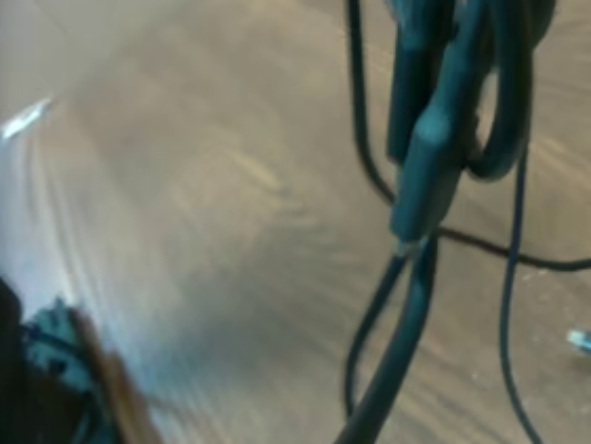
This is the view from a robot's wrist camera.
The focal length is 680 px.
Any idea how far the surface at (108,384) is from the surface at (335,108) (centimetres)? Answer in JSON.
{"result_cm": 30.6}
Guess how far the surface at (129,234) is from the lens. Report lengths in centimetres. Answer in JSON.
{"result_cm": 67.2}
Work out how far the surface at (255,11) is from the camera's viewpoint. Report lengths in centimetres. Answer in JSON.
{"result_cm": 86.2}
